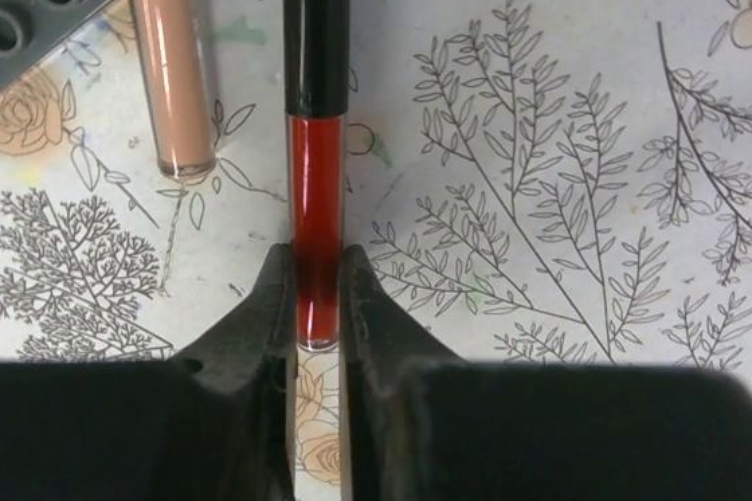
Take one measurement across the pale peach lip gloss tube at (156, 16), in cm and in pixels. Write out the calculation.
Actual span: about 1.2 cm
Edge pixels: (134, 20), (193, 11)
Apparent span = sqrt((193 - 134)^2 + (20 - 11)^2) = 60 px
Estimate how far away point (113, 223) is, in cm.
14.9
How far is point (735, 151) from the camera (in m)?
0.136
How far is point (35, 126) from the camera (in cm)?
13.6
